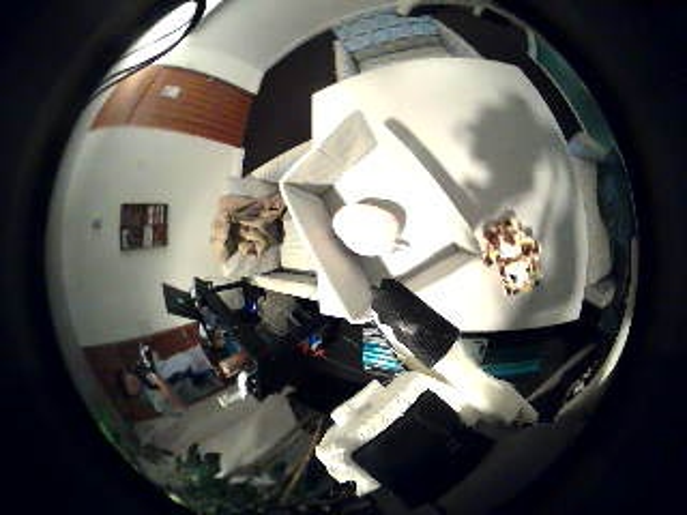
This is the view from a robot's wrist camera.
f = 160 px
Checking the spot at (260,335) against the spot at (344,256), the one with less depth is the spot at (344,256).
The spot at (329,237) is farther from the camera than the spot at (378,252) by 5.8 cm.
Between the spot at (331,376) and the spot at (200,292), the nearer to the camera turns out to be the spot at (200,292).
The estimated distance from the spot at (344,256) to the spot at (200,292) is 128.3 cm.
The scene depth at the spot at (207,337) is 87.8 cm.
